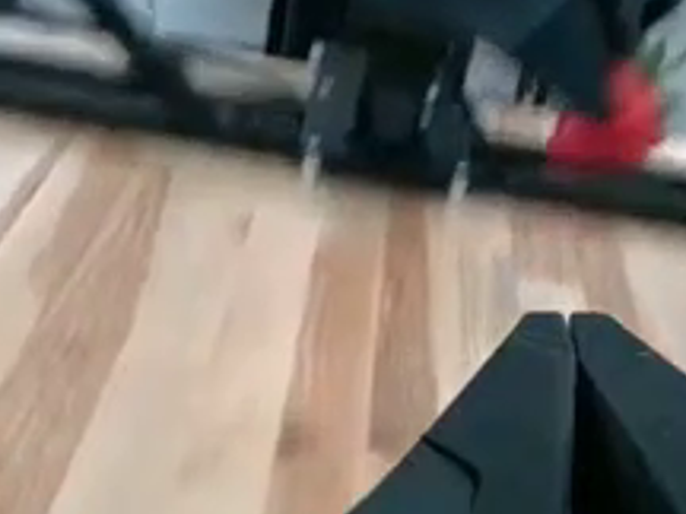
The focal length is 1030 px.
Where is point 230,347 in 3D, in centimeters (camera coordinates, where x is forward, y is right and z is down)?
(56.7, -5.7, 4.7)

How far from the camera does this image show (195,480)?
48.3 centimetres

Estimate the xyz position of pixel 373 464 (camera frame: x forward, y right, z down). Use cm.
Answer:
(50.6, 1.7, 9.9)

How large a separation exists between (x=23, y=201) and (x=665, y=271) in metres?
0.424

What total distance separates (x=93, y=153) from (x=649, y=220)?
0.407 m

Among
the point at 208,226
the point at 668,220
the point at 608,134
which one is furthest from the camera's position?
the point at 668,220

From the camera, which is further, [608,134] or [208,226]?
[208,226]

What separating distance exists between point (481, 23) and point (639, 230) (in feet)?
1.571

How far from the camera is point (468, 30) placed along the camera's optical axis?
31.3 centimetres

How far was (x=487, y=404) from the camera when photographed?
81 millimetres

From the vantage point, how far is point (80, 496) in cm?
46.6

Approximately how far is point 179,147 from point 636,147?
49.5cm

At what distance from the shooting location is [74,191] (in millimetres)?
681

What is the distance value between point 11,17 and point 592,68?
681 mm

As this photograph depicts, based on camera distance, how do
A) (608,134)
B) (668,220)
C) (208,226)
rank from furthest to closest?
(668,220), (208,226), (608,134)

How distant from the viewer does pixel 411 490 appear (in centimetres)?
6.8

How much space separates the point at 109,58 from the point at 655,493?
31.54 inches

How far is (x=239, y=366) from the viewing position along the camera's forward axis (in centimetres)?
55.5

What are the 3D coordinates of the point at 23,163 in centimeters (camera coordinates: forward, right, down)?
(69.9, -20.4, -6.3)

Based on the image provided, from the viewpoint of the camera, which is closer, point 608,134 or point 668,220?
point 608,134

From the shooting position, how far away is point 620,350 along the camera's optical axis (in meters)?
0.091

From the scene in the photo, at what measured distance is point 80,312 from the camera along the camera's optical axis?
1.890ft
